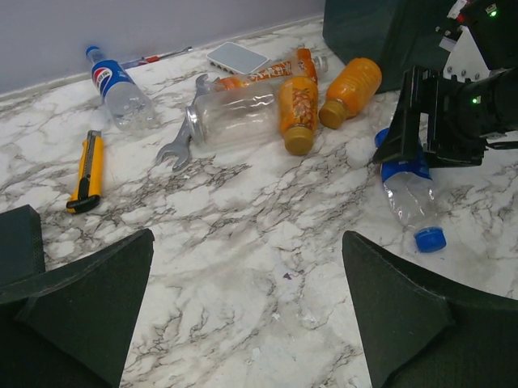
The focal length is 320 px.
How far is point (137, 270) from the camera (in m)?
0.13
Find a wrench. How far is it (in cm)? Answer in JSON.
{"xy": [176, 149], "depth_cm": 46.2}
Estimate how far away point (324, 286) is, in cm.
35.1
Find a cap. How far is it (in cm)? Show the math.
Location: (430, 238)
Endpoints: (416, 244), (443, 235)
Apparent span = sqrt((443 - 416)^2 + (244 - 235)^2) = 28 px
Actual span: about 3.0 cm
Distance = focal length * actual span / apparent span = 320 * 3.0 / 28 = 34.3 cm
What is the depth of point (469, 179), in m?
0.44
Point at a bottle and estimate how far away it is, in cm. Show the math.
Location: (130, 107)
Endpoints: (102, 97), (133, 81)
Apparent span = sqrt((133 - 102)^2 + (97 - 81)^2) = 35 px
Actual span: about 5.1 cm
Distance = focal length * actual span / apparent span = 320 * 5.1 / 35 = 46.6 cm
